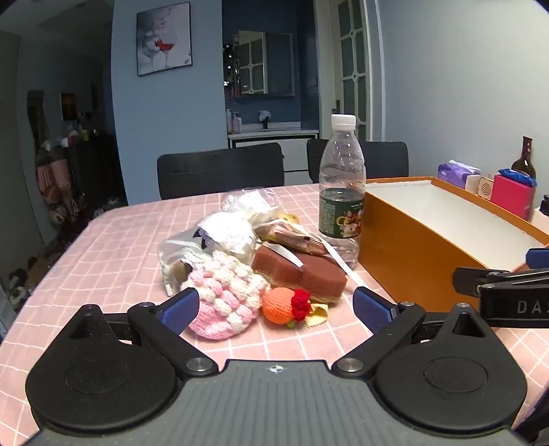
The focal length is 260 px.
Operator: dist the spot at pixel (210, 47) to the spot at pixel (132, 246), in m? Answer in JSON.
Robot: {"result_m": 1.84}
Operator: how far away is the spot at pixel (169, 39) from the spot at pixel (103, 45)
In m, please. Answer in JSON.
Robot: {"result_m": 2.00}
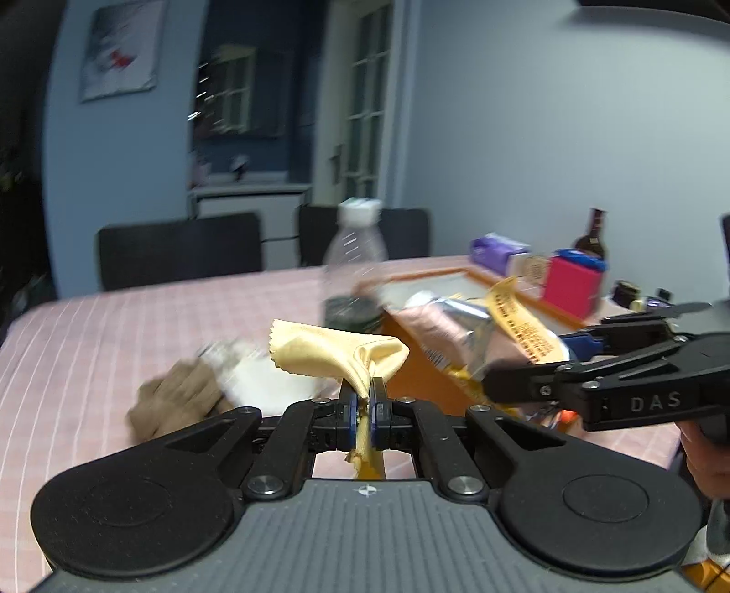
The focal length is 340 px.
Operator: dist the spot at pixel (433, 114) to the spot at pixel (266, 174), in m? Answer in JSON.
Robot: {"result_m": 1.68}
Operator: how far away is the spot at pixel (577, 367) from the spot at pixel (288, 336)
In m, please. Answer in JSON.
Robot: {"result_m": 0.13}
